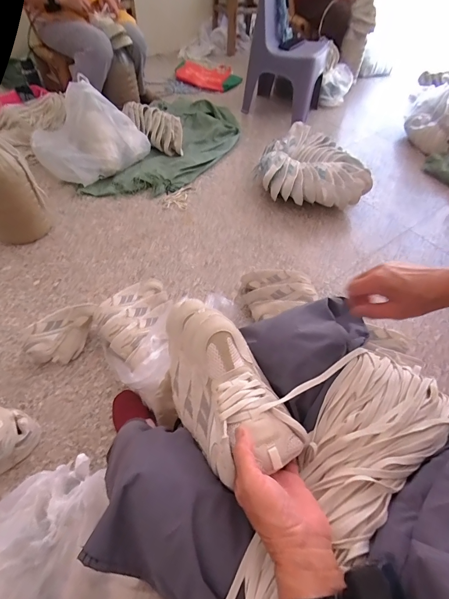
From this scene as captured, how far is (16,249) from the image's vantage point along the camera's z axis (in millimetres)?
1096

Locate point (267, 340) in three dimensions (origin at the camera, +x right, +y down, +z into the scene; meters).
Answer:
(0.062, 0.058, 0.446)

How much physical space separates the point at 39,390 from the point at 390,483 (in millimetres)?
832

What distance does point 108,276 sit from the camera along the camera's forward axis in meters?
1.074

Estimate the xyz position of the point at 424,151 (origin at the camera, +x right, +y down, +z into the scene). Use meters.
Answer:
(1.016, -0.753, 1.587)

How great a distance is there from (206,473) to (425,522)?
212mm

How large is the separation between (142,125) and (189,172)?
399mm

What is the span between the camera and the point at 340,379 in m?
0.396

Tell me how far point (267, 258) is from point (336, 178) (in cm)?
46.1

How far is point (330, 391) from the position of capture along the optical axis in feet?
1.300

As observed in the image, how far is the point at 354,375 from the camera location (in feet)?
1.293

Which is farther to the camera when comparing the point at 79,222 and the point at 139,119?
the point at 139,119

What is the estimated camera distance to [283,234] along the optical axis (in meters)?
1.243

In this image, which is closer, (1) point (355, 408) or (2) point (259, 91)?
(1) point (355, 408)

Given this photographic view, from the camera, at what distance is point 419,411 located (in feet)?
1.205

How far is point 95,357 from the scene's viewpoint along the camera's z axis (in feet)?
2.934

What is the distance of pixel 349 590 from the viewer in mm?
234

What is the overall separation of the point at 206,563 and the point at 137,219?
1.165m

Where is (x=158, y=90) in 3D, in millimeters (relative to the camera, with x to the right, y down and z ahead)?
(-431, -1363, 2038)

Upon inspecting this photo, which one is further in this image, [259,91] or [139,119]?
[259,91]

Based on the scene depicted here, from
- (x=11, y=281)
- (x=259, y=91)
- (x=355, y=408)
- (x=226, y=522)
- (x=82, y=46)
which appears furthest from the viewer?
(x=259, y=91)

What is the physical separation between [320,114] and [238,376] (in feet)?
7.004

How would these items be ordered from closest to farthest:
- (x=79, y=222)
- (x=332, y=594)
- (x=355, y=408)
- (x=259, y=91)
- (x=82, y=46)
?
(x=332, y=594) < (x=355, y=408) < (x=79, y=222) < (x=82, y=46) < (x=259, y=91)
